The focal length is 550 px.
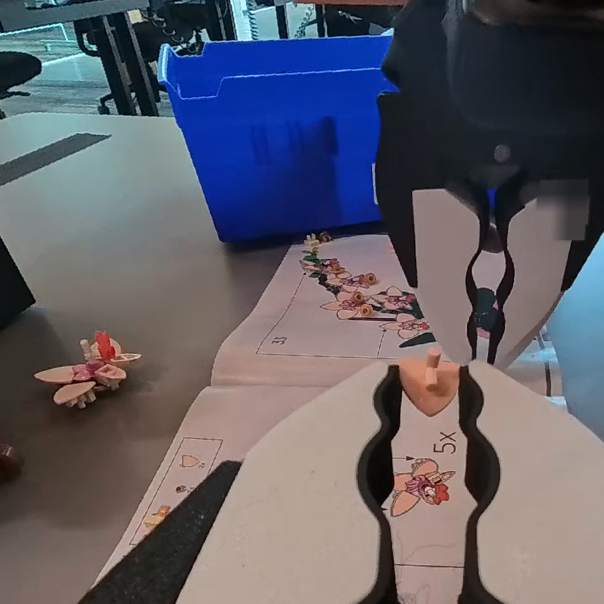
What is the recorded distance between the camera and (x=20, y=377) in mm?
321

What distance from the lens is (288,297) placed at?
36.5cm

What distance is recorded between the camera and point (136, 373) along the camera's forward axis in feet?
1.02

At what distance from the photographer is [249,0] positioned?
4763 mm

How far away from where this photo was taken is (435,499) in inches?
7.88

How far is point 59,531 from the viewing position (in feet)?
0.73

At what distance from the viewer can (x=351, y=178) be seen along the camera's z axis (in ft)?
1.36
